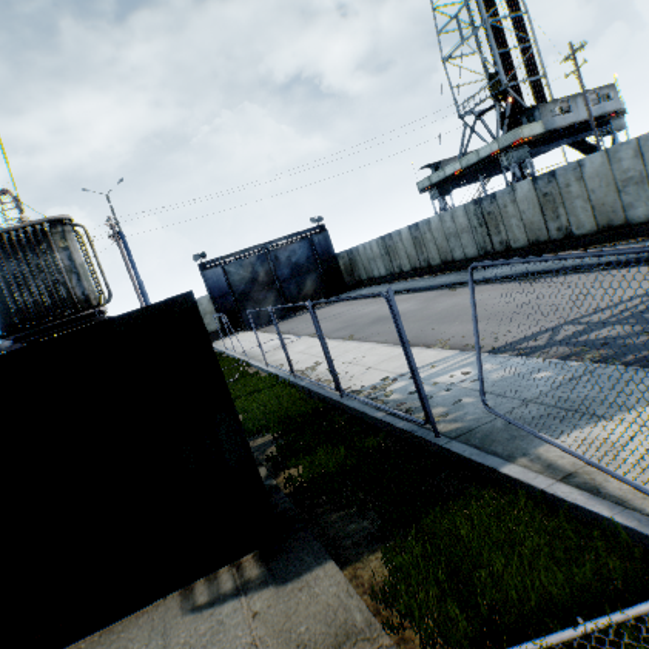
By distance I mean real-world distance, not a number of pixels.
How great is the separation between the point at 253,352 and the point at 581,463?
19235 mm

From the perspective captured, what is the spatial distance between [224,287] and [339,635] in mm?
36216

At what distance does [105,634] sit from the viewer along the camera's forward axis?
4981 millimetres

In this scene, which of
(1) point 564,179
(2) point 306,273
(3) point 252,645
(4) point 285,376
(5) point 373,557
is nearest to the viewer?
(3) point 252,645

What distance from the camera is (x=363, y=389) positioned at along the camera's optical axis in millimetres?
10712

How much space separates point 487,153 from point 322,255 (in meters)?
14.7

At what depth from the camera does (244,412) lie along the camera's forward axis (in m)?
13.0

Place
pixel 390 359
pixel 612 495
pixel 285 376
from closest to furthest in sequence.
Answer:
pixel 612 495, pixel 390 359, pixel 285 376

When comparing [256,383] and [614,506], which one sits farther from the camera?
[256,383]

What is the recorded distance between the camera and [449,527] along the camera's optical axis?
4649 millimetres

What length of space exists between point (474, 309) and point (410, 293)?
20412 millimetres

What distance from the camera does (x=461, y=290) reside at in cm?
2167

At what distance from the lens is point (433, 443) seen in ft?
22.6

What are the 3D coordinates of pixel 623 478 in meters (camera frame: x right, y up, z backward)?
(2.60, -1.34, -4.38)

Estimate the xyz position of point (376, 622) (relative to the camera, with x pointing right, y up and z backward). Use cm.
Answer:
(41, -236, -395)

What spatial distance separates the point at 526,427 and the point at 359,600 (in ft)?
9.47

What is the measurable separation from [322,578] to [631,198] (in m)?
18.1

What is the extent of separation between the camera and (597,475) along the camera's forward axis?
16.0ft

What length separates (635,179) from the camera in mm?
17202

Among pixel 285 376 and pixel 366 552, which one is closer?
pixel 366 552

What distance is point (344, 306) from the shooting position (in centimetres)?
3297

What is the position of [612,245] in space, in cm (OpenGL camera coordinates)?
(1058, 290, -1840)

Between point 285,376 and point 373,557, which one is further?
point 285,376
